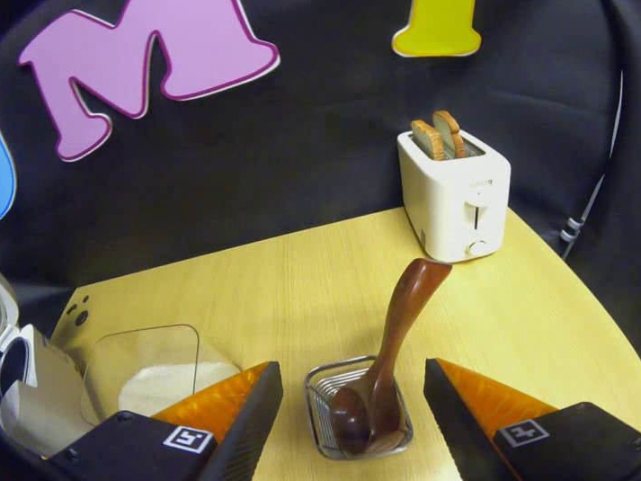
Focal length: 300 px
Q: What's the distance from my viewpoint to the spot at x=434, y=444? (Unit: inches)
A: 8.1 inches.
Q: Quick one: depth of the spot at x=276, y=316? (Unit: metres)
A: 0.411 metres.
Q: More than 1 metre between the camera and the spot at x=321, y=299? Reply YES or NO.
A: NO.
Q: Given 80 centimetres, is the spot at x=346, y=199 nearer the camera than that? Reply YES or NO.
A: YES.
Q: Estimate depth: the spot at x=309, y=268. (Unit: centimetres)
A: 48.1 centimetres.
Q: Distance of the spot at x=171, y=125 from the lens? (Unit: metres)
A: 0.329 metres.
